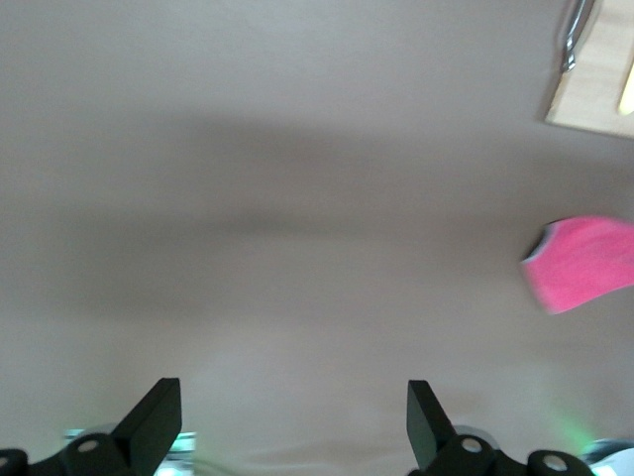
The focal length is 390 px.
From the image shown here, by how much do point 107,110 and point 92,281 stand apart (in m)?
0.228

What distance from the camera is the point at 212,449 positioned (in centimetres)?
68.1

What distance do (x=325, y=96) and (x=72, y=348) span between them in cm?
50.2

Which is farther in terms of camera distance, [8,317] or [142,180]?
[8,317]

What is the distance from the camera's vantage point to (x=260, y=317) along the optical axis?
1.873 feet

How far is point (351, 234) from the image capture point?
53.0 centimetres

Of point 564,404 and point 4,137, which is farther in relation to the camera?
point 564,404

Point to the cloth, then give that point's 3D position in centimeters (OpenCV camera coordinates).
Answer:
[584,260], at (41.4, 2.8, 59.5)

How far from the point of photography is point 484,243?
563 mm

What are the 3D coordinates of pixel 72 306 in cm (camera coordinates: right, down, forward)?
(-34.2, 8.9, 52.7)

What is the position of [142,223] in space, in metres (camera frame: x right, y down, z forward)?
(-0.227, -0.024, 0.488)

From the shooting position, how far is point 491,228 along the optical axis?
1.815 feet

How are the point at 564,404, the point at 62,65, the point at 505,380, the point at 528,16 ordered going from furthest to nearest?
the point at 564,404, the point at 505,380, the point at 528,16, the point at 62,65

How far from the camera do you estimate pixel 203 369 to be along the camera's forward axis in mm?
600

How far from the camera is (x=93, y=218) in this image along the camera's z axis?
0.478 metres

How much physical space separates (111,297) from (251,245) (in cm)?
20.9

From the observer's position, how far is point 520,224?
1.823 ft

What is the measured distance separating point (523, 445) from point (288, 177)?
0.745m
